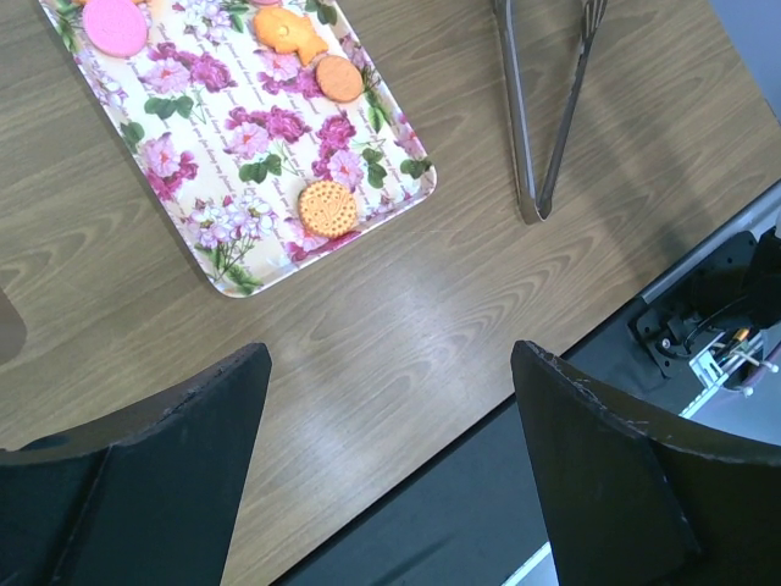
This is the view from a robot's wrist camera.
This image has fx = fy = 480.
Of the gripper's right or left sides in the wrist camera view, which one lacks the orange dotted cookie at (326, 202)?
(a) right
(b) left
-> a
Which side of the frame should the arm head for if it wants to avoid the flowered tray at (228, 127): left or right?
(a) right
(b) left
-> a
